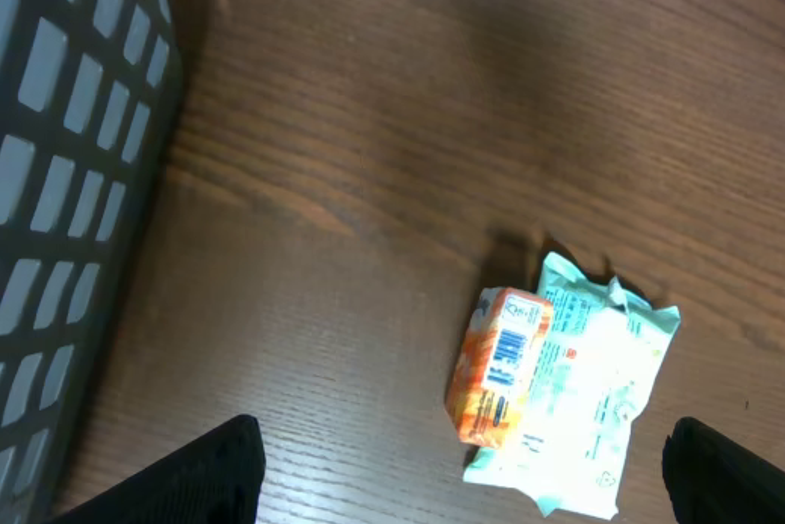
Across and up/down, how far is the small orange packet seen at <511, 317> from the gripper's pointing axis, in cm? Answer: Right 2.5cm, down 4.9cm.
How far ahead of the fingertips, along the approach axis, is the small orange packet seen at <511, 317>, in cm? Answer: Approx. 12.8cm.
